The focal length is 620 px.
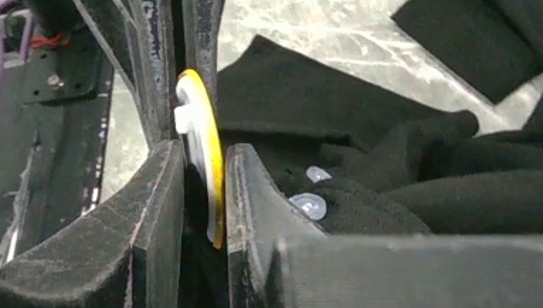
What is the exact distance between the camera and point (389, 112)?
0.454m

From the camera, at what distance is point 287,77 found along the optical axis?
489 mm

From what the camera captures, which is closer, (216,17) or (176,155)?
(176,155)

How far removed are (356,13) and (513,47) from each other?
0.126 m

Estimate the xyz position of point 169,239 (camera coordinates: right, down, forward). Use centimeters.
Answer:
(-1.8, 1.5, 11.0)

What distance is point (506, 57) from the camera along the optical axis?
0.457 m

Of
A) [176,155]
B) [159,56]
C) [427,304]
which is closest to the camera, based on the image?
[427,304]

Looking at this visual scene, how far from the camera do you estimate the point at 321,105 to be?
1.538 feet

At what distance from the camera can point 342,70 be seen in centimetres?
48.8

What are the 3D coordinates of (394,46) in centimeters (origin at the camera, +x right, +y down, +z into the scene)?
(9.7, -8.6, 48.9)

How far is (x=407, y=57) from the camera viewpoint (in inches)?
18.93

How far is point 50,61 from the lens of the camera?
54.2 centimetres

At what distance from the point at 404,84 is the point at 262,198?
15.14 inches

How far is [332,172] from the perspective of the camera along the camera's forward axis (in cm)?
43.3

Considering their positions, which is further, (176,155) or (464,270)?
(176,155)

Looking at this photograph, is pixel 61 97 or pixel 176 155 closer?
pixel 176 155

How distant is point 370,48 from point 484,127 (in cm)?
10.7

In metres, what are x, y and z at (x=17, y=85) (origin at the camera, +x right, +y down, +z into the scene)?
(-0.231, -0.061, 0.541)

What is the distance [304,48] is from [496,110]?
0.155 m

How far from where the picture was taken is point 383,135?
44.1cm

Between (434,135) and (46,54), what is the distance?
350 mm

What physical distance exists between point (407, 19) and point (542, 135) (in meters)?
0.138

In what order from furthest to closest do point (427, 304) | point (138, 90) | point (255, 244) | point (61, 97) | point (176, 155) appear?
point (61, 97) → point (138, 90) → point (176, 155) → point (255, 244) → point (427, 304)
